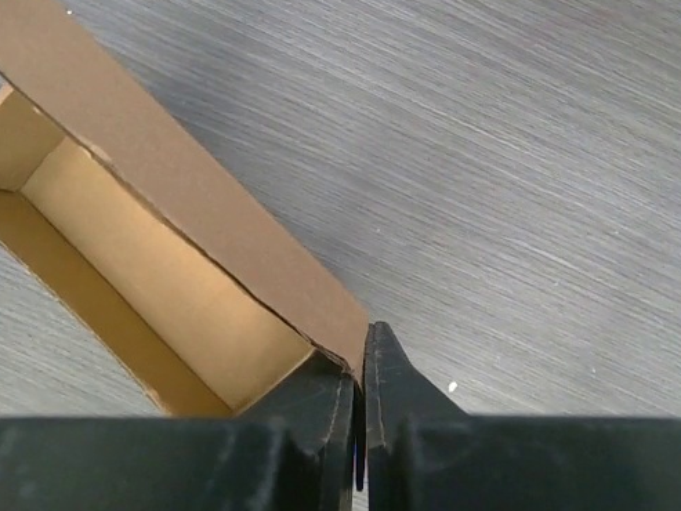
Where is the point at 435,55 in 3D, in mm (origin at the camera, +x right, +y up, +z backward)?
(57, 119, -321)

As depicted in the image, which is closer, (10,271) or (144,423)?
(144,423)

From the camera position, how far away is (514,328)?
0.298m

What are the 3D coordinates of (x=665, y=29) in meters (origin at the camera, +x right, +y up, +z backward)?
(0.203, 0.141, -0.326)

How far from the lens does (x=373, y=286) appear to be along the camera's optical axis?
30.0cm

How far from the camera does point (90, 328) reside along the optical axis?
0.254 meters

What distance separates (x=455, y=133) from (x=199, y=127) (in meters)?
0.146

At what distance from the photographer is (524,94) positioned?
318mm

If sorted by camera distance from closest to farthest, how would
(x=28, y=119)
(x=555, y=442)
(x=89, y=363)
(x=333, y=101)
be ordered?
(x=555, y=442) < (x=28, y=119) < (x=89, y=363) < (x=333, y=101)

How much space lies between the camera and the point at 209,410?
27.5 centimetres

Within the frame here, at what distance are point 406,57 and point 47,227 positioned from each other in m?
0.221

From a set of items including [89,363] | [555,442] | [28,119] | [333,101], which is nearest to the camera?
[555,442]

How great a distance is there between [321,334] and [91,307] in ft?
0.619

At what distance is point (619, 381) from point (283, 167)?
22.5cm

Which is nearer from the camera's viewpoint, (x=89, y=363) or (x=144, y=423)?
(x=144, y=423)

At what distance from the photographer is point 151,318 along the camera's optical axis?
0.292 m

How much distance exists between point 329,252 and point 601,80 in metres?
0.196

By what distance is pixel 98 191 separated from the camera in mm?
293

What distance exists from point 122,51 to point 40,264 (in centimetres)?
13.4

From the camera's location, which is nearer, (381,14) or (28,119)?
(28,119)

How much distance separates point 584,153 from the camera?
1.030ft

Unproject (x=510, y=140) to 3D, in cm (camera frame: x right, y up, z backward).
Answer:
(10.0, 6.8, -31.4)

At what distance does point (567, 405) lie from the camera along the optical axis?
0.960 feet
